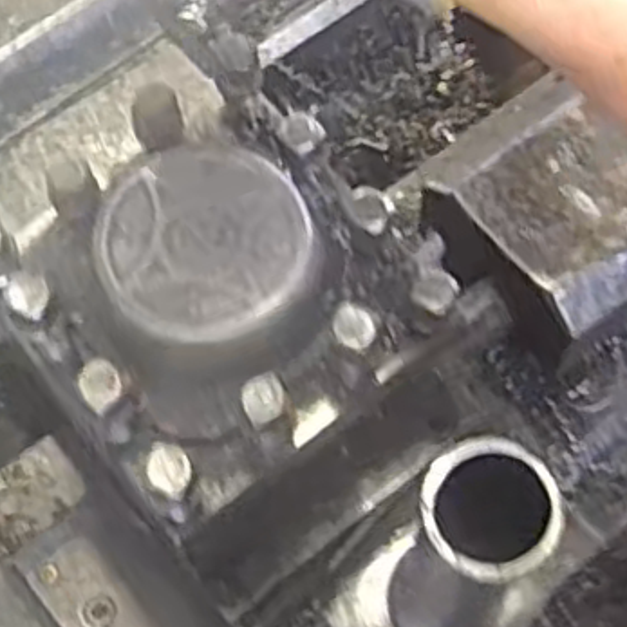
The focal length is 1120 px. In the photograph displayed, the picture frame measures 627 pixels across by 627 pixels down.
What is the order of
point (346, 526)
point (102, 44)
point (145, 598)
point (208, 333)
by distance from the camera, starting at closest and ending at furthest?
point (208, 333), point (346, 526), point (145, 598), point (102, 44)

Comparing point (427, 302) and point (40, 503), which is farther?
point (40, 503)

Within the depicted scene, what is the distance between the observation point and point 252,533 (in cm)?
53.4

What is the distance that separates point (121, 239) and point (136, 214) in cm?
1.2

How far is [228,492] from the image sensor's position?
440mm

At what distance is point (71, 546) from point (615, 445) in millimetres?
305

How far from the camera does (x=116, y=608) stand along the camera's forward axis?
585 mm

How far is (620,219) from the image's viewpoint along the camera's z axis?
0.564 metres

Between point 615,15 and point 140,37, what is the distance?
1.302 ft

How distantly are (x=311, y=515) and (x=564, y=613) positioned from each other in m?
0.993

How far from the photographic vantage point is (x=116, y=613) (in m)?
0.584

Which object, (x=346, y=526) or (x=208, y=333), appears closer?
(x=208, y=333)

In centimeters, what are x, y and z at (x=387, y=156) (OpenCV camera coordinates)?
(5.5, -11.5, 82.5)

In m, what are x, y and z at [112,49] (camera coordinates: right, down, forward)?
(-0.118, -0.156, 0.678)

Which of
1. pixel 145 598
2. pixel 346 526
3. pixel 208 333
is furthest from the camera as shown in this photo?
pixel 145 598

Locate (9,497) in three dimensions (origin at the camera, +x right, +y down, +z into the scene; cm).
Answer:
(-17.2, 10.5, 64.2)

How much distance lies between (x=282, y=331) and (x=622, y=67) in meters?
0.153

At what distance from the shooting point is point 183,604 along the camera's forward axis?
58.4 cm

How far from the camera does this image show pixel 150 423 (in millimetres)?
447

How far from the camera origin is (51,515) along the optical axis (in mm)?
641

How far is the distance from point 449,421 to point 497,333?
6.6 cm

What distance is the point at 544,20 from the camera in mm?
344

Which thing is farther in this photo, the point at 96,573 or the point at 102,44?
the point at 102,44
